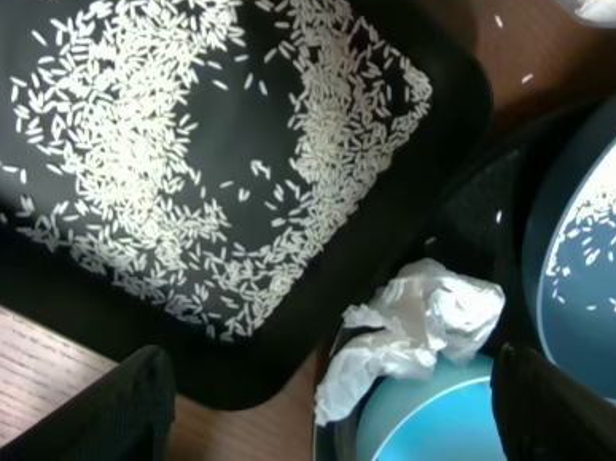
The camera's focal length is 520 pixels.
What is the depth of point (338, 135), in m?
0.242
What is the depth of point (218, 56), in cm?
22.0
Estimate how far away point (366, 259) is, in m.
0.246
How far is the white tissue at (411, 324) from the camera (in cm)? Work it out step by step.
Physical size ≈ 9.0 cm
Endpoints: (331, 361), (497, 286)
Size in pixels = √((497 - 331)² + (361 - 286)²) = 182 px
Depth = focal length · physical size / size in pixels = 520 · 9.0 / 182 = 25.7 cm
